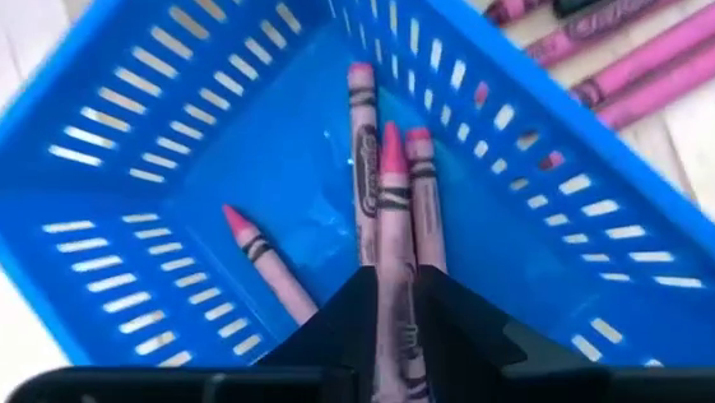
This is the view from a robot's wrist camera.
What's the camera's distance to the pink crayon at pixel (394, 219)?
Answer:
It's 11.3 centimeters away.
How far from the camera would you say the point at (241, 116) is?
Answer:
The camera is 14.5 centimeters from the point at (241, 116).
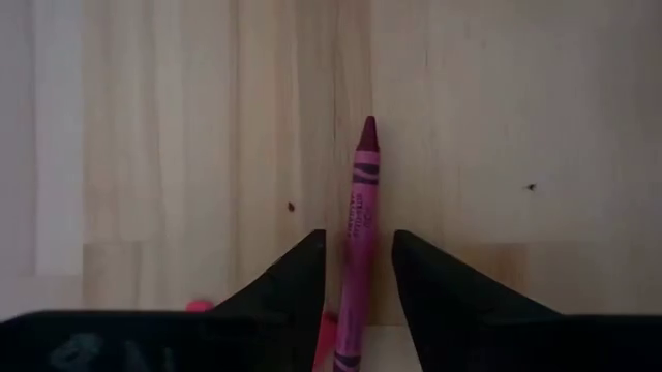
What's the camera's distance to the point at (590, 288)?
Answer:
It's 9.8 centimeters away.
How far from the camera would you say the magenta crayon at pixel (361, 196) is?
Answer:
The camera is 10.5 centimeters from the magenta crayon at pixel (361, 196).
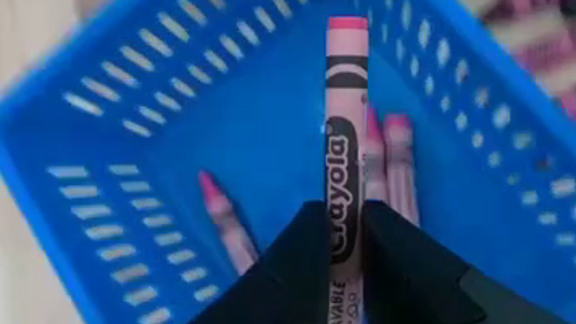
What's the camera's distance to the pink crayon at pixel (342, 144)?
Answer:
It's 10.1 centimeters away.
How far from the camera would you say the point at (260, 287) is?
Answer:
The camera is 6.9 centimeters from the point at (260, 287).
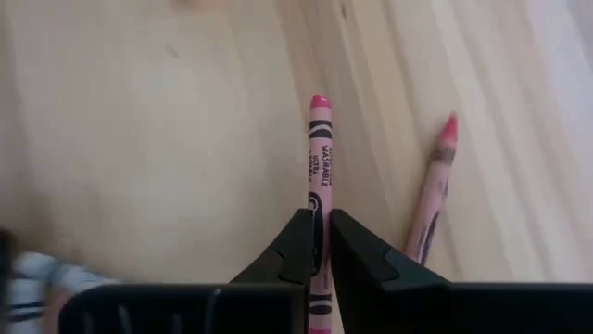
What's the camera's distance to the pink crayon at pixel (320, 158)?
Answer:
It's 10.1 centimeters away.
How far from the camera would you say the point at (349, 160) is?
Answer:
The camera is 13.0 centimeters from the point at (349, 160).
